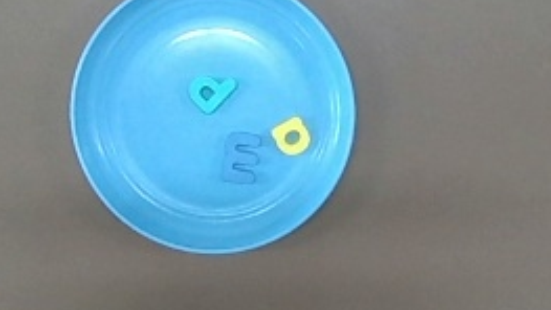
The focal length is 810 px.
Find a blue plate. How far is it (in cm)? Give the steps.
Location: (212, 97)
Endpoints: (112, 13), (312, 213)
Size in the image = sqrt((312 - 112)^2 + (213 - 13)^2) = 283 px
Real size ≈ 19.7 cm
Distance = focal length * real size / size in the image = 810 * 19.7 / 283 = 56.4 cm
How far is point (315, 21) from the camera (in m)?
0.553
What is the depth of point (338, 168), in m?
0.571
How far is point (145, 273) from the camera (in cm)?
60.7
